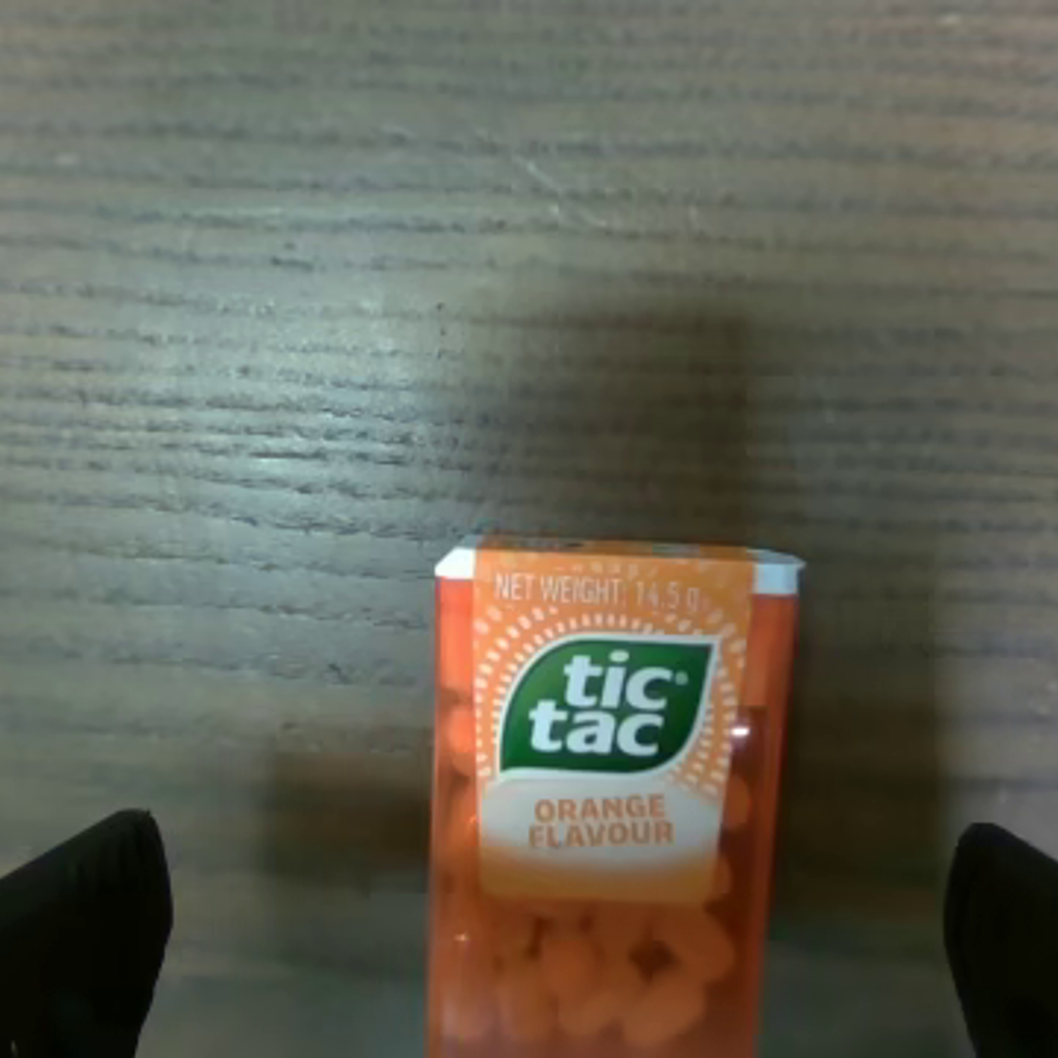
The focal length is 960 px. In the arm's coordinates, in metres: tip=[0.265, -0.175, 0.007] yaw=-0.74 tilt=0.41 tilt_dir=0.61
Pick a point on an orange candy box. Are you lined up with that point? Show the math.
Orange candy box: pixel (598, 809)
Where the gripper would land: (540, 883)
Offset right in the image ~ 0.005 m
Offset up in the image ~ 0.010 m
Image right, in the arm's axes = (cos(yaw), sin(yaw)) = (cos(-0.74), sin(-0.74)) = (0.738, -0.674)
Image up, in the arm's axes = (-sin(yaw), cos(yaw)) = (0.674, 0.738)
Move = offset right * image right + offset up * image up = 0.005 * (0.738, -0.674) + 0.010 * (0.674, 0.738) = (0.010, 0.004) m
Goal = tip + move = (0.265, -0.175) + (0.010, 0.004) = (0.275, -0.171) m
Distance to move = sqrt(0.010**2 + 0.004**2) = 0.011 m
Lined up (within 0.02 m)? 0.011 < 0.02, so yes
